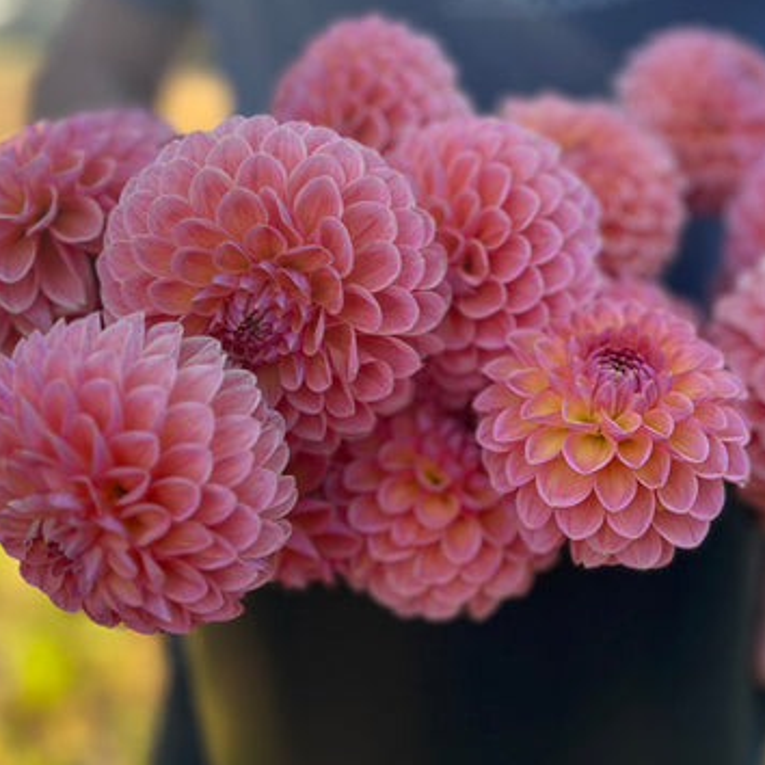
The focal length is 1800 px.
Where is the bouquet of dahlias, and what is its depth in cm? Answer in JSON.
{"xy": [428, 327], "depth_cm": 61.1}
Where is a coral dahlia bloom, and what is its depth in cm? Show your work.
Position in the image: (286, 264)
Endpoints: (143, 169), (420, 359)
Size in pixels = sqrt((420 - 143)**2 + (359 - 169)**2) = 336 px
Physical size ~ 11.2 cm
Depth = focal length * physical size / size in pixels = 1800 * 11.2 / 336 = 60.0 cm
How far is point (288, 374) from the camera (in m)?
0.605
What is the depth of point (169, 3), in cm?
111.3
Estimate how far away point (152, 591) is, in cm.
58.6
